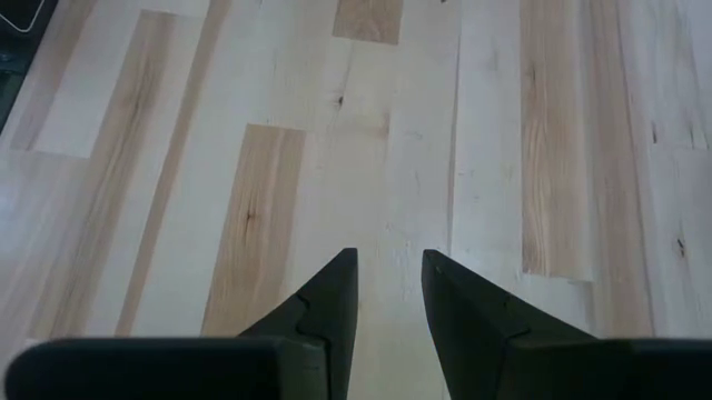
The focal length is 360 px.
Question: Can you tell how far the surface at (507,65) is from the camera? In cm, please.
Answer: ~25.2cm

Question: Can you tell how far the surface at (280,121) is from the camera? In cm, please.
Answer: ~22.9cm

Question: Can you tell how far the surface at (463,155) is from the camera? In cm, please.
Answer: ~23.0cm

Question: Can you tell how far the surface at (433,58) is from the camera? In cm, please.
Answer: ~25.0cm

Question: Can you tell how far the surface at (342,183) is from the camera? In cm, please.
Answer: ~22.0cm

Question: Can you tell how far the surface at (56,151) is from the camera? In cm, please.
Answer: ~21.4cm

